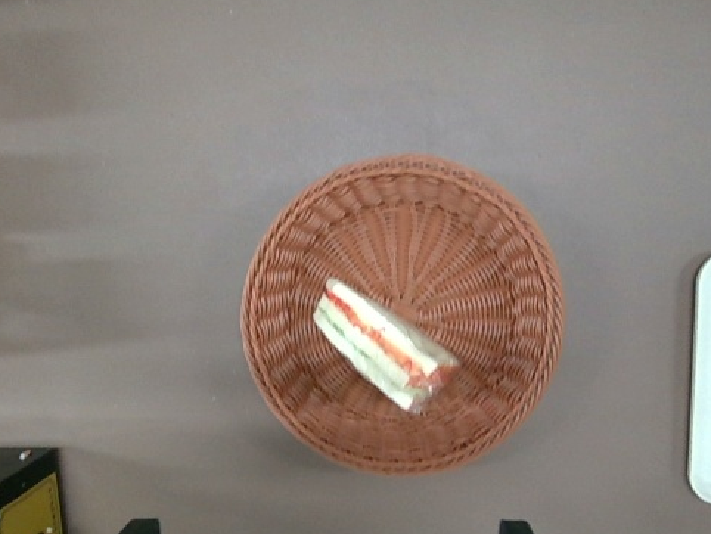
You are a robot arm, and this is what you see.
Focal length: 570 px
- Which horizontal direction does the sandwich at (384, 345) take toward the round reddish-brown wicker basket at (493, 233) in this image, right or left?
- Right.
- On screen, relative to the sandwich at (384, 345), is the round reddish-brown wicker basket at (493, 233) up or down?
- Up.
